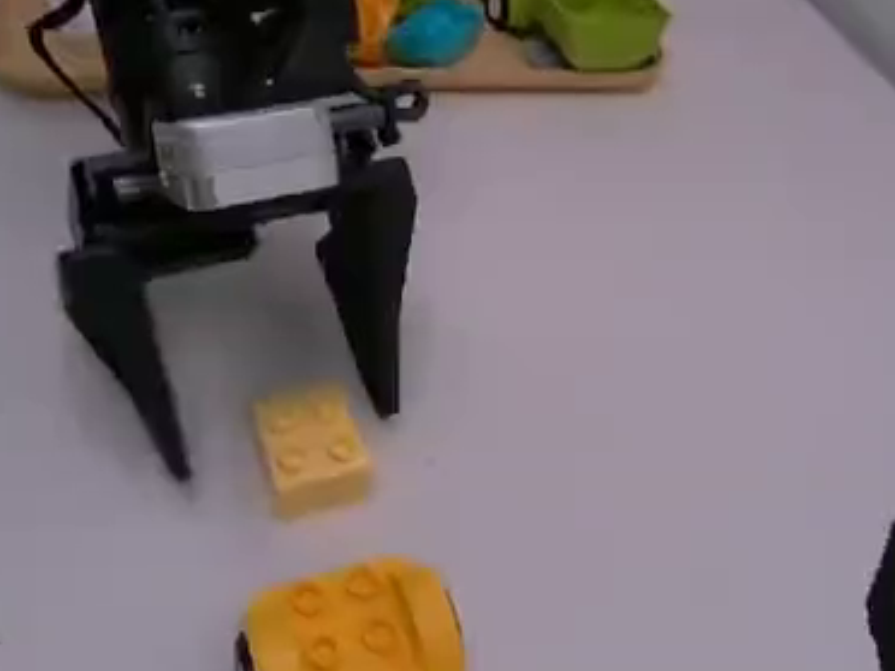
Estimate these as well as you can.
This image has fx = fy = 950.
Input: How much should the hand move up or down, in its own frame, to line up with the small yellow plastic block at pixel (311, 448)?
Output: Down: 12.7 centimetres.
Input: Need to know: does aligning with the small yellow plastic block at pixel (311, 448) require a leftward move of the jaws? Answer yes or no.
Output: Yes.
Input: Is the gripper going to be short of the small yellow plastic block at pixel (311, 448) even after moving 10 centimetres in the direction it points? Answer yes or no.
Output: Yes.
